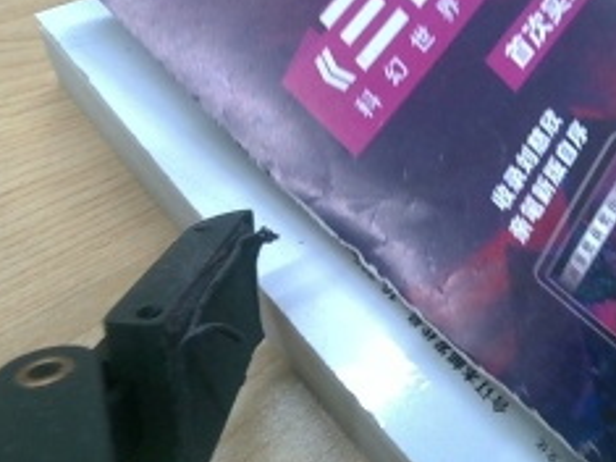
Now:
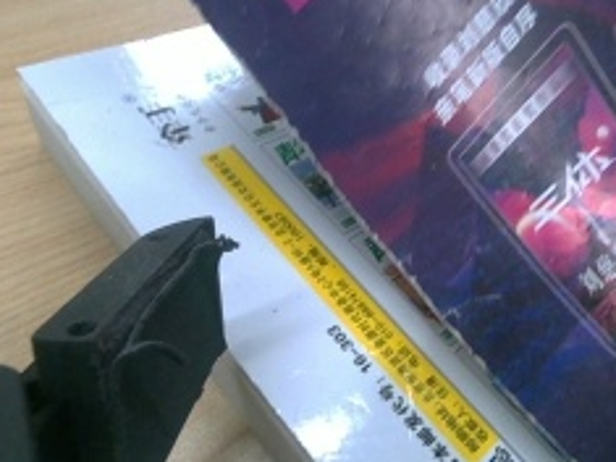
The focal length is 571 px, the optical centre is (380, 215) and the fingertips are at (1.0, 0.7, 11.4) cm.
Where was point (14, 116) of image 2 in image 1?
[31, 54]
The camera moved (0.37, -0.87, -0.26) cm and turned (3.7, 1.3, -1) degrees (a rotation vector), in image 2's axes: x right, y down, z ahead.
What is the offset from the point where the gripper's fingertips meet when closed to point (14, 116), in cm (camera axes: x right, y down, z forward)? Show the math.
In image 1: (31, 54)
Lens distortion: small
Without the rotation = (31, 54) rotated by (-3.7, -1.3, 1) degrees = (21, 85)
Disparity in y = 85 - 116 = -31 px
Pixels from centre = 85 - 215 = -130 px
Depth = (focal length * move down - pixels from centre * move ahead) / disparity = (571 * (-0.87) - (-130) * (-0.26)) / (-31) = (-496.77 - 33.8) / (-31) = -530.57 / (-31) = 17.1 cm
Right of the camera = (x - centre x) * depth / focal length = (14 - 380) * 17.1 / 571 = -11.0 cm
Down from the camera = (y - centre y) * depth / focal length = (116 - 215) * 17.1 / 571 = -3.0 cm
Offset = (right, down, depth) - fingertips = (-11.0, -3.0, 17.1) - (1.0, 0.7, 11.4) = (-12.0, -3.7, 5.7) cm
Would closing now pinch that exact spot? no
